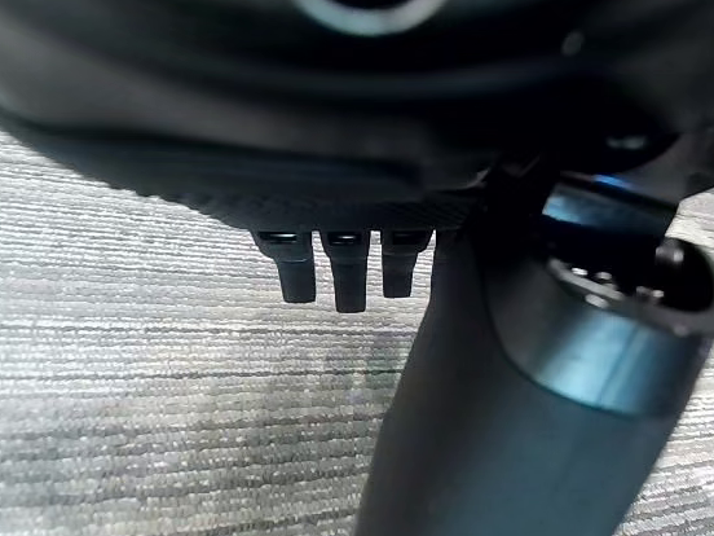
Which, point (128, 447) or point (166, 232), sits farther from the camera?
point (166, 232)

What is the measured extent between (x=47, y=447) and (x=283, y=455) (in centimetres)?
9.5

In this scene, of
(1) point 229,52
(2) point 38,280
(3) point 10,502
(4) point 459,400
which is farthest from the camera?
(2) point 38,280

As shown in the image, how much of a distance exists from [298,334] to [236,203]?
0.160 meters

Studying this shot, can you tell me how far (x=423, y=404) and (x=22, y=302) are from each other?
224 mm

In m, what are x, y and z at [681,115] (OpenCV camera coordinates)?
(0.043, -0.020, 0.049)

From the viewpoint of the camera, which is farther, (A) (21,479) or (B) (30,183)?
(B) (30,183)

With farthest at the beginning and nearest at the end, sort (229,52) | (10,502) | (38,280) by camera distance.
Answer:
(38,280) > (10,502) > (229,52)

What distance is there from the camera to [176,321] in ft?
0.725

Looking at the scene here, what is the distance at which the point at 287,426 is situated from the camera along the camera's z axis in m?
0.197

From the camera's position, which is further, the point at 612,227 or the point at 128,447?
the point at 128,447

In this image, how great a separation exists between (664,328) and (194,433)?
0.195 m

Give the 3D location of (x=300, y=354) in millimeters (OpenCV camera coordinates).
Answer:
(-32, 49, 224)

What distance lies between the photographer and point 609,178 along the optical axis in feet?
0.188

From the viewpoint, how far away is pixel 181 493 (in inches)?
6.78

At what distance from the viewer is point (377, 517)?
0.081m

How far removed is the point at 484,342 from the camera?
5.9cm

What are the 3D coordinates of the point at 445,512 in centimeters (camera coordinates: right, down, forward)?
(1.5, 4.0, 6.4)

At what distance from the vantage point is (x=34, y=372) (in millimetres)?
190

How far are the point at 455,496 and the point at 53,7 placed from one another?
0.076 metres

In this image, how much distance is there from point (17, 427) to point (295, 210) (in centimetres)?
17.3

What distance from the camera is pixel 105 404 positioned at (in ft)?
0.615

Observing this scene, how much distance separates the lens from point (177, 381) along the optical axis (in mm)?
201
